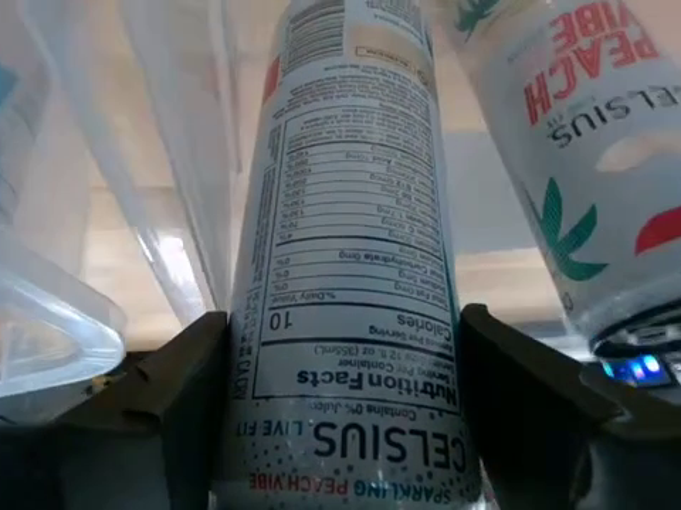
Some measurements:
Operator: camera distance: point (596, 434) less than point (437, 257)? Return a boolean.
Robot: true
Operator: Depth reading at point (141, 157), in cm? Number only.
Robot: 25.6
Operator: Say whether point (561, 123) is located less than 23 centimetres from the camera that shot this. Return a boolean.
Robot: true
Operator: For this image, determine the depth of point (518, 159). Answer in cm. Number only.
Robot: 14.6
